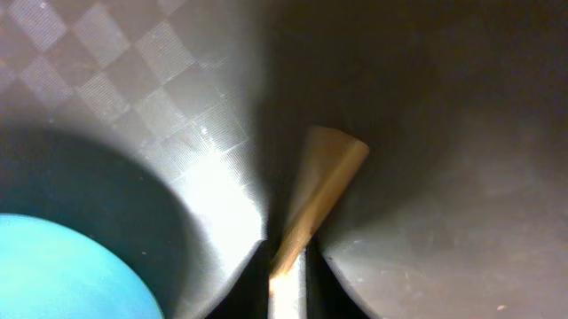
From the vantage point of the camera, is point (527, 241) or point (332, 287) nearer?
point (332, 287)

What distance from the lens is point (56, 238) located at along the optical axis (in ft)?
0.328

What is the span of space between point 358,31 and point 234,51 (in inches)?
1.24

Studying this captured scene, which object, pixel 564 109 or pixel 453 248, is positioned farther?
pixel 453 248

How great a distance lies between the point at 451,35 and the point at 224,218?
0.275 ft

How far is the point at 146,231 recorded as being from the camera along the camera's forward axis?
0.347ft

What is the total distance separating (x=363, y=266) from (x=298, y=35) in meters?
0.078

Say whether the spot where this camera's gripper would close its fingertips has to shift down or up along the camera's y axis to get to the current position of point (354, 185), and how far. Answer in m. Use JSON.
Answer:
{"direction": "up", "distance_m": 0.027}

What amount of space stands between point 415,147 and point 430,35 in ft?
0.095

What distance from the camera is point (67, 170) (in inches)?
3.88

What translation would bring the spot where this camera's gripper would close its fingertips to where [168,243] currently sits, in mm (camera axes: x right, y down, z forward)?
(-42, -3, 12)

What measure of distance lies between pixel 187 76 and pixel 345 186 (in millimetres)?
56

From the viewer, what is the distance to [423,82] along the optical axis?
0.238ft

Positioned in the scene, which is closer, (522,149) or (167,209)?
(522,149)

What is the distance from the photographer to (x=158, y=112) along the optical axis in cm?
8.5

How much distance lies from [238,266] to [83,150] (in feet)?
0.218

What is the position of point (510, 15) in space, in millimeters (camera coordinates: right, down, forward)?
(52, -32, 64)

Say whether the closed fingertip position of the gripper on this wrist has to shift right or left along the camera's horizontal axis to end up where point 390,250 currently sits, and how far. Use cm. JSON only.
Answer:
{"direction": "right", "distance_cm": 3.6}

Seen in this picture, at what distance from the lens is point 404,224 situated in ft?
0.298

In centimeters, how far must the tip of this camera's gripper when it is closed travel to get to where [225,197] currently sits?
2.8

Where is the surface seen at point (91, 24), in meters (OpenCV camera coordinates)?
(-0.051, -0.036, 0.077)

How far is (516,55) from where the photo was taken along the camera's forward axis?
2.66 inches

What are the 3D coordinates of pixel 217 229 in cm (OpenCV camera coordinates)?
(-2.2, 2.5, 10.1)

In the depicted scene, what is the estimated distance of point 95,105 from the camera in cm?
8.7

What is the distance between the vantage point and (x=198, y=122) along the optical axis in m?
0.085
